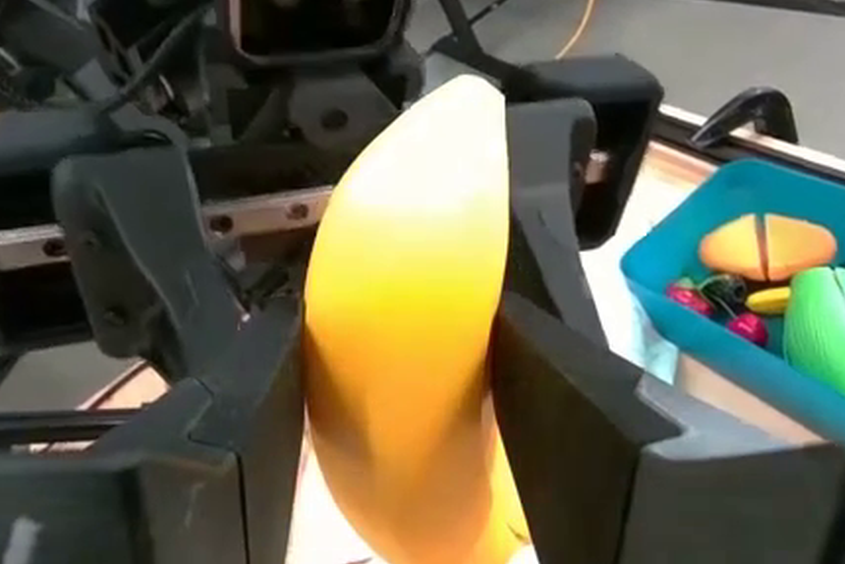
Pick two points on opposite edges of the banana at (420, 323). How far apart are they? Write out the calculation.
Actual size: about 2.7 cm
Endpoints: (303, 330), (493, 320)
Size in pixels = sqrt((493 - 303)^2 + (330 - 320)^2) = 190 px
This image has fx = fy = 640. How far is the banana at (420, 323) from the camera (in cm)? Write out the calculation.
Depth = focal length * actual size / size in pixels = 640 * 2.7 / 190 = 9.1 cm
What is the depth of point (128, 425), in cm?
6.4
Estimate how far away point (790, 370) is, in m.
0.324
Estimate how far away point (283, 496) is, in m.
0.082
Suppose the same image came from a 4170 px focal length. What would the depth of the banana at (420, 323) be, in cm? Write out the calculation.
Depth = focal length * actual size / size in pixels = 4170 * 2.7 / 190 = 59.3 cm
